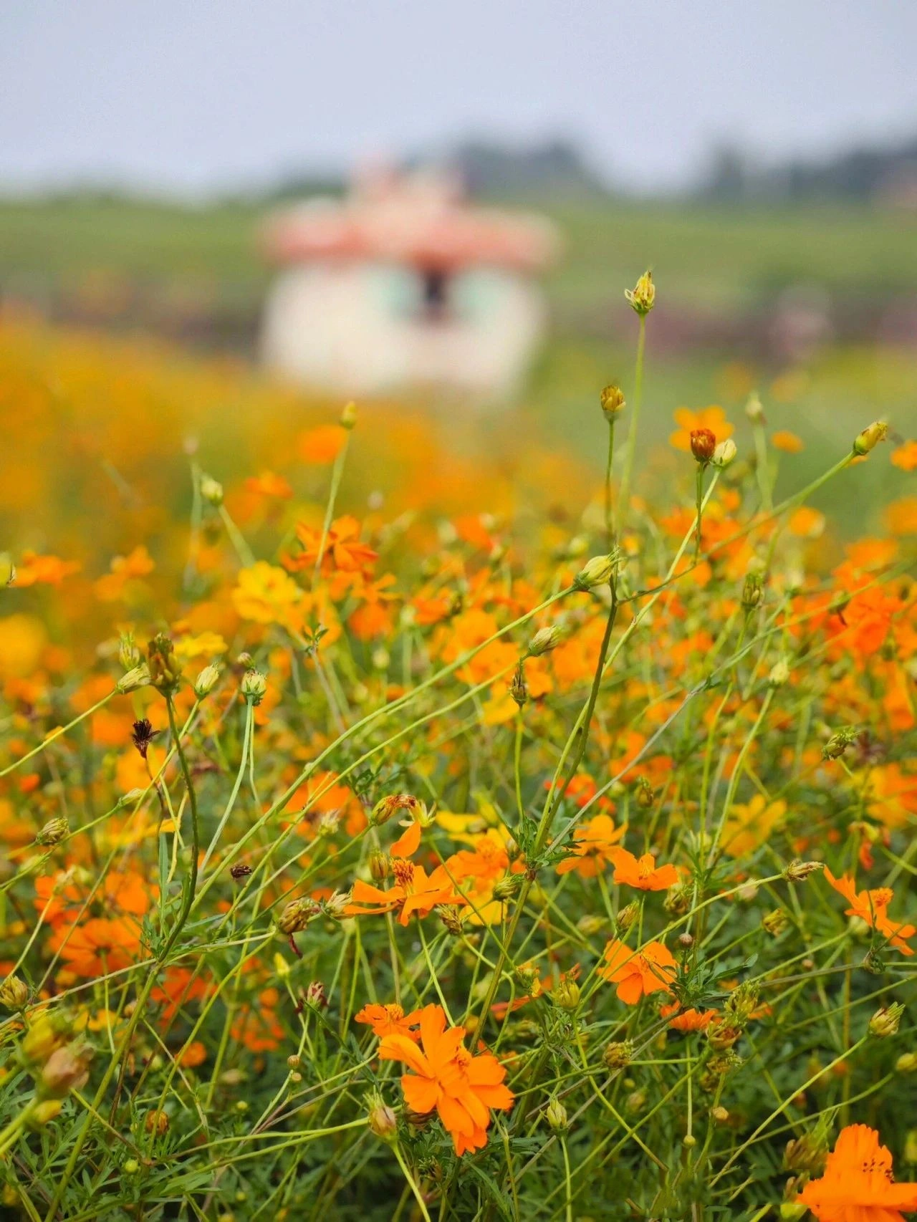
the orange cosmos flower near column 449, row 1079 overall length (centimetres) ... 5.4
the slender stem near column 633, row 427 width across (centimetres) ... 0.2
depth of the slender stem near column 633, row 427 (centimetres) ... 76.9
